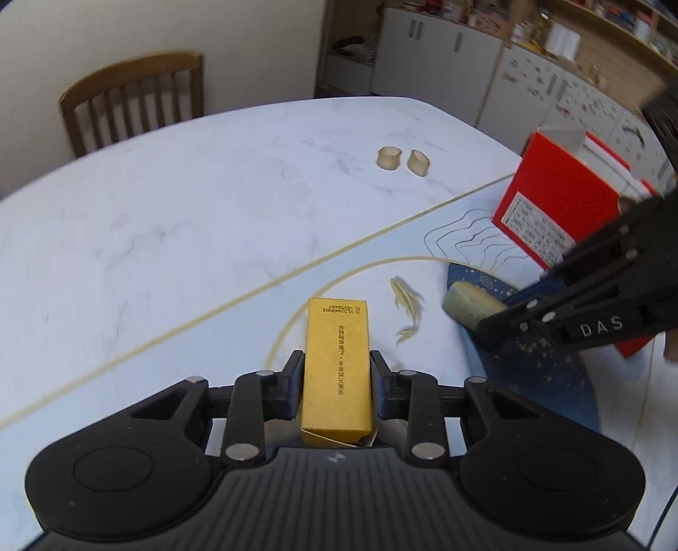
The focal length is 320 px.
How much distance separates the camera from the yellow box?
5.4 inches

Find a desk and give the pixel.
(x=191, y=221)

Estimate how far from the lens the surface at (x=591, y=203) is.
7.7 inches

